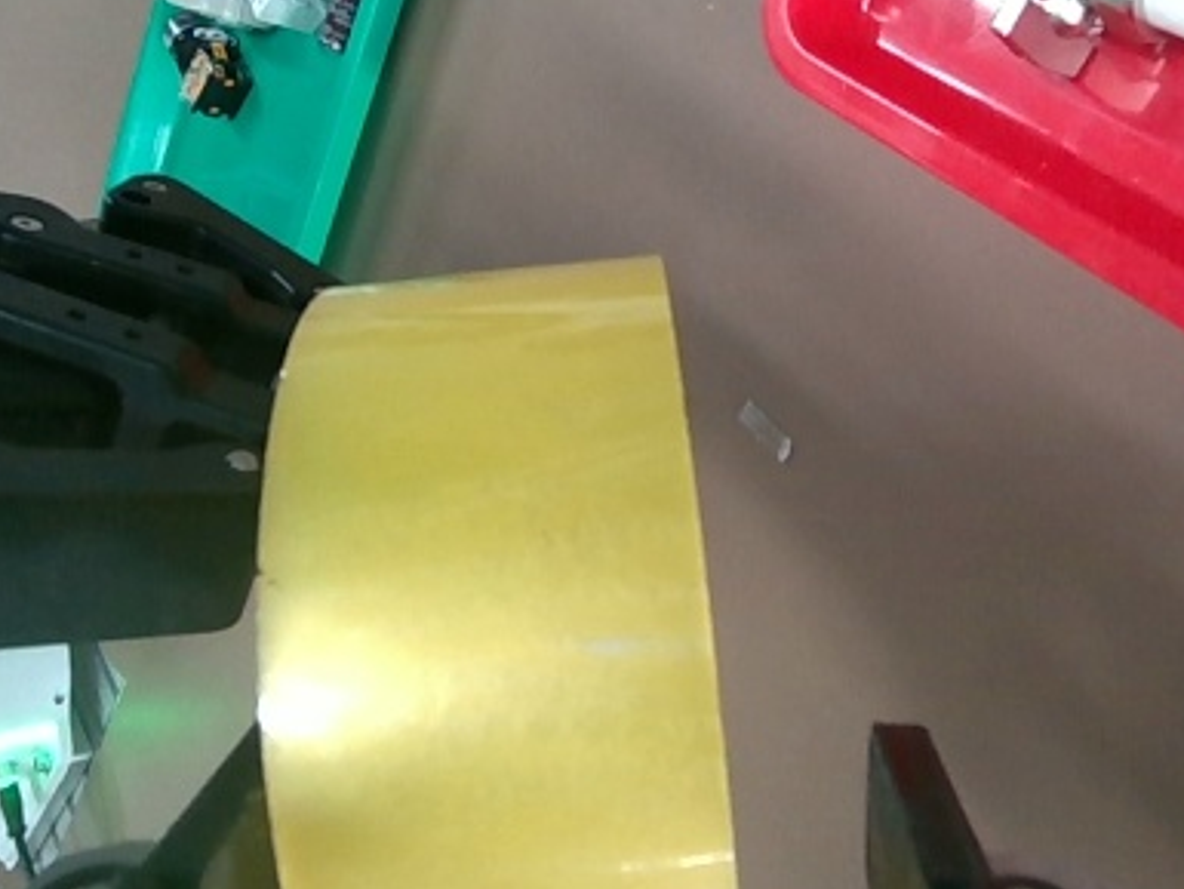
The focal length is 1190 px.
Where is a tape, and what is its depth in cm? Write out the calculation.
Pixel: (502, 641)
Opposite edges: (260, 691), (716, 645)
Apparent size = sqrt((716 - 260)^2 + (691 - 645)^2) = 458 px
Actual size: about 4.7 cm
Depth = focal length * actual size / apparent size = 1190 * 4.7 / 458 = 12.2 cm
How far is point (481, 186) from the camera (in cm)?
57.7
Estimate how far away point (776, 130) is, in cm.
45.3
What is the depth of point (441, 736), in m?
0.120
